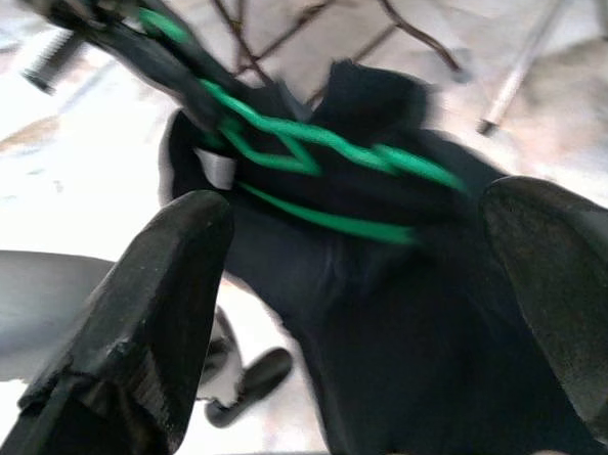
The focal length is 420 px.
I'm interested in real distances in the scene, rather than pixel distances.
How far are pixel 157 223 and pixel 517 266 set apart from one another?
77mm

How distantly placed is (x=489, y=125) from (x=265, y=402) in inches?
30.23

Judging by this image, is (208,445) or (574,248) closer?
(574,248)

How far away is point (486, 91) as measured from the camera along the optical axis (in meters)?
0.989

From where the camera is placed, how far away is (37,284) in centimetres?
25.4

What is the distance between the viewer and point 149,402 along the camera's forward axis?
6.2 cm

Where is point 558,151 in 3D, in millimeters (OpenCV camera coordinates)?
(543, -162, 869)

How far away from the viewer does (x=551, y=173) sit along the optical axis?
85.1 cm

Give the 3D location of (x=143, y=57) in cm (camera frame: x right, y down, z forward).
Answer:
(-8.4, -8.9, 21.3)

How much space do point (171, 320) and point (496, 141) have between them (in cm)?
98.2

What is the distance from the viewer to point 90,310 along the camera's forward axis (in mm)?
61

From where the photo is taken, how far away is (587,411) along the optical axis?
72 millimetres

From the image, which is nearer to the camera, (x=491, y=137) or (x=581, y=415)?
(x=581, y=415)

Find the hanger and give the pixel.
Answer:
(311, 133)

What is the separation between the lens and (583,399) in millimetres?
73

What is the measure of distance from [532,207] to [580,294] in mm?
20

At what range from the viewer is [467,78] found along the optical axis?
102.9cm
